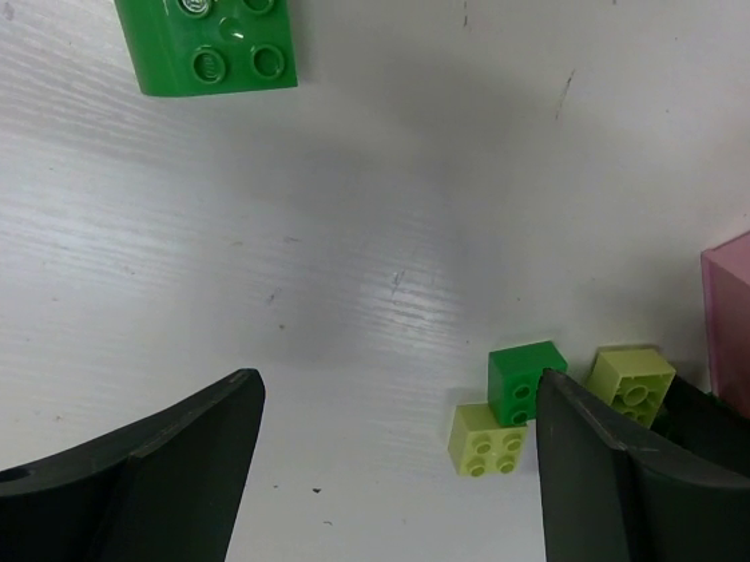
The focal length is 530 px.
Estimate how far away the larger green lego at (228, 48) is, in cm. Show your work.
Real span: about 4.6 cm
Endpoints: (129, 48), (293, 48)
Span in the image = 293 - 129 = 164 px
Depth = focal length * real span / span in the image = 530 * 4.6 / 164 = 14.9 cm
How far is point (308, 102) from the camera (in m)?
0.173
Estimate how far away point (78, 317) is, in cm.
19.6
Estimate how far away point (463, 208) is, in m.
0.206
